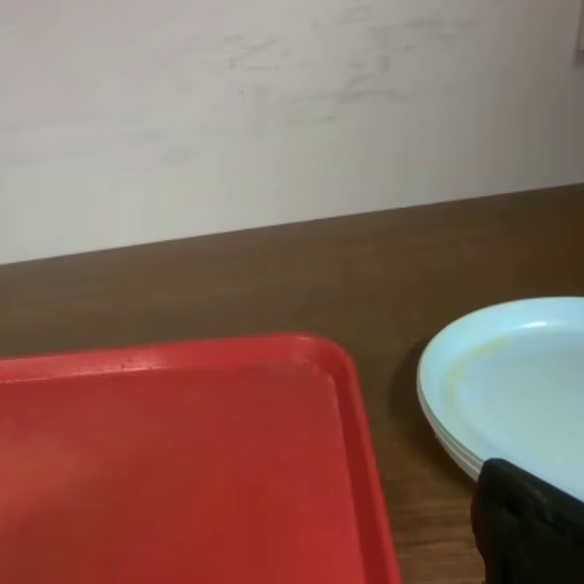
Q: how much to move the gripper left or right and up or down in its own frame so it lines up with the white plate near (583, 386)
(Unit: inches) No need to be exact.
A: right: 9 inches / down: 5 inches
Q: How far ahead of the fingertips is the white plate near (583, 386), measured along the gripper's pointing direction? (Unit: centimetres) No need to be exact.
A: 20 centimetres
